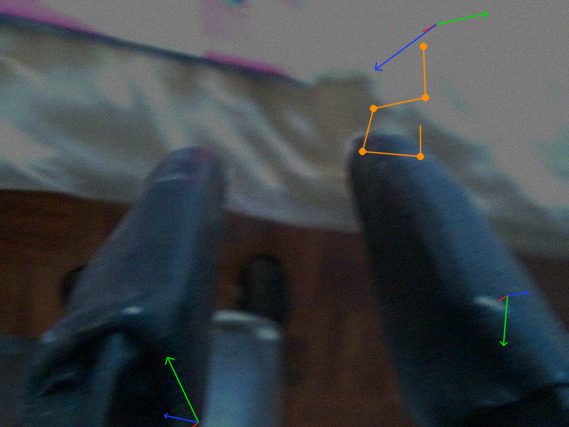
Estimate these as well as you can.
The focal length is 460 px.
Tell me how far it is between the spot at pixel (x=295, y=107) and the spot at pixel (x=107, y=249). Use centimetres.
I get 18.8 cm.
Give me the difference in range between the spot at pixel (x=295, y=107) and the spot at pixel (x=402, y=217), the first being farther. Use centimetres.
16.8 cm.
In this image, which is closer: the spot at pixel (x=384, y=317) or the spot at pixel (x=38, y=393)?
It looks like the spot at pixel (x=38, y=393) is nearer.
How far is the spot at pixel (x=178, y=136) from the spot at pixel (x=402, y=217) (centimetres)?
20.5 cm or so.
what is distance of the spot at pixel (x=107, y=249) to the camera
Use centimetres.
I'd estimate 6.3 cm.
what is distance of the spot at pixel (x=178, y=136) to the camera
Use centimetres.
Roughly 25.5 cm from the viewpoint.
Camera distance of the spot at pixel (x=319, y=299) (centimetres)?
The spot at pixel (x=319, y=299) sits about 72.5 cm away.
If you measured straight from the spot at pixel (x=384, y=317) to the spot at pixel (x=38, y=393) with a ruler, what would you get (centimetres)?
Close to 5.6 cm.
